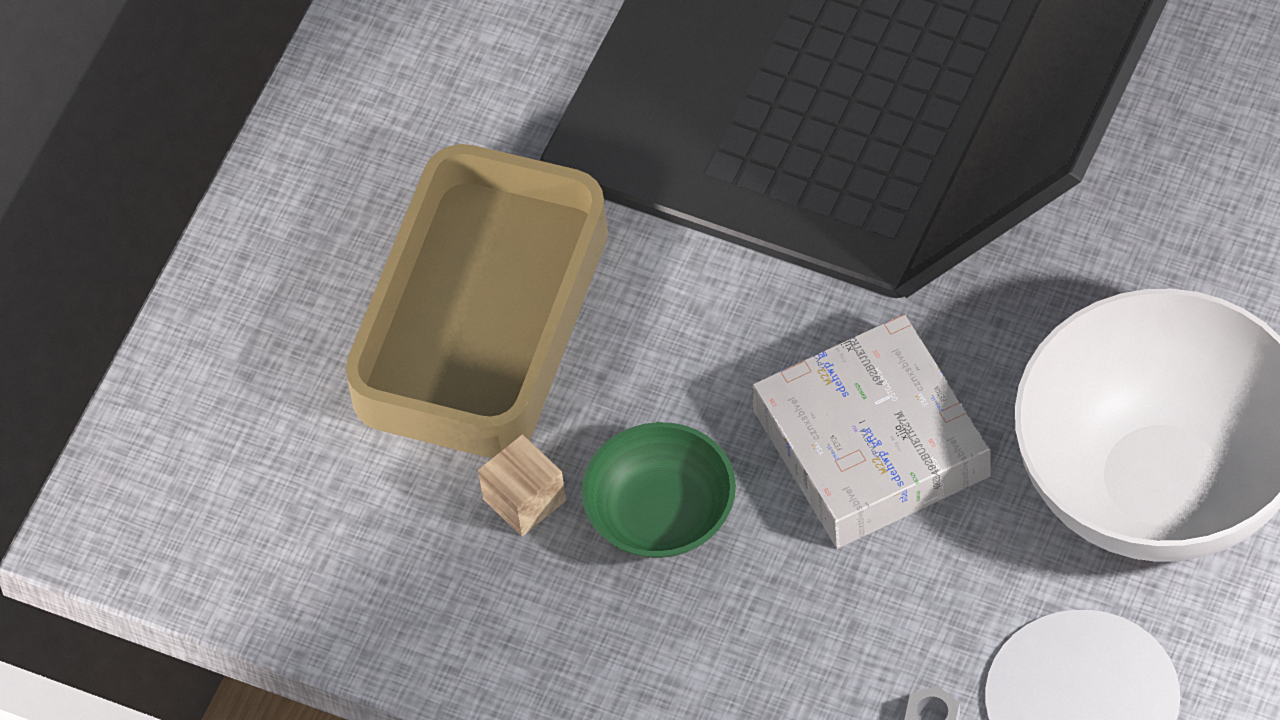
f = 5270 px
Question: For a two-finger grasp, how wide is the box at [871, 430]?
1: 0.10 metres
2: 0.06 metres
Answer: 1

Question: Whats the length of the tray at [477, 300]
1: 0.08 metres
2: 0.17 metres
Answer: 2

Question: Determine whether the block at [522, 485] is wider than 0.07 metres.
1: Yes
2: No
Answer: 2

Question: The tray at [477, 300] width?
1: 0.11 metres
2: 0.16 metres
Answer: 1

